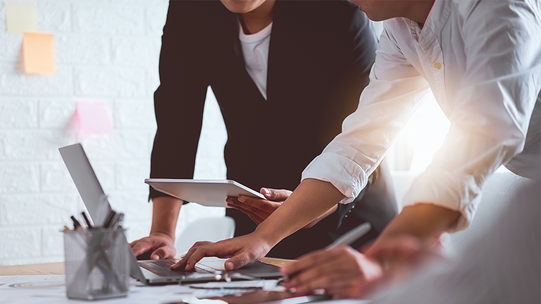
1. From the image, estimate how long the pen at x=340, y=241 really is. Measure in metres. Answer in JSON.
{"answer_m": 0.15}
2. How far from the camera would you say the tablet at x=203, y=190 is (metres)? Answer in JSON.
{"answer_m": 1.40}
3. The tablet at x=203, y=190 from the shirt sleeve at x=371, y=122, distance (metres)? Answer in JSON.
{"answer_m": 0.33}
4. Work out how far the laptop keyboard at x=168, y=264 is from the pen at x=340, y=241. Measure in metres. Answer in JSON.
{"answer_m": 0.44}
